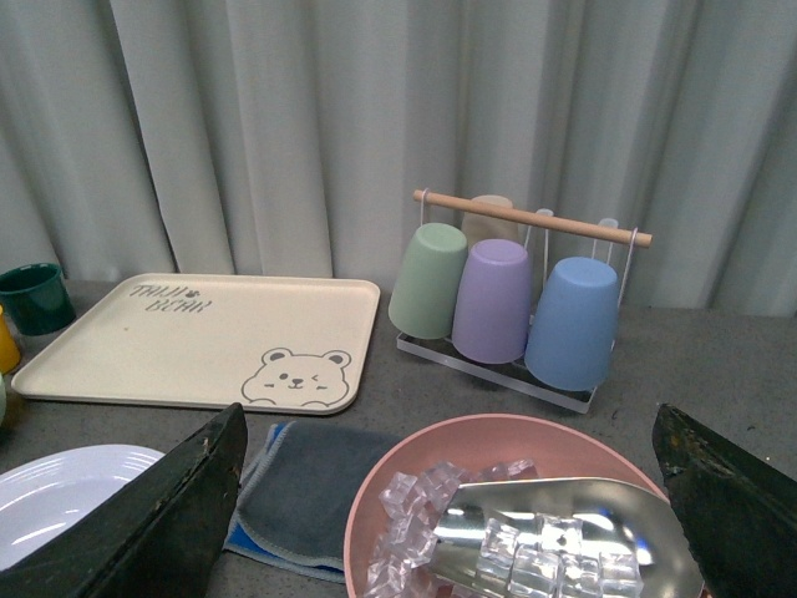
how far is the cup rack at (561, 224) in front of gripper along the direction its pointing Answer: Approximately 39.6 centimetres.
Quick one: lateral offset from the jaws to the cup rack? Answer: Best guess: 15.3 centimetres to the right.
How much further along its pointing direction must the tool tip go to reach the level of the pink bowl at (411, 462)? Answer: I'd say 16.6 centimetres.
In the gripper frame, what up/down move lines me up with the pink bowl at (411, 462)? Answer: Move 19.6 centimetres down.
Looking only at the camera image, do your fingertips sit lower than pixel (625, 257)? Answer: Yes.
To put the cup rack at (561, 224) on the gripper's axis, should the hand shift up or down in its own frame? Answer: Move down.
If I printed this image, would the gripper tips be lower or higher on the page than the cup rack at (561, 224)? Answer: The gripper tips are lower in the image.
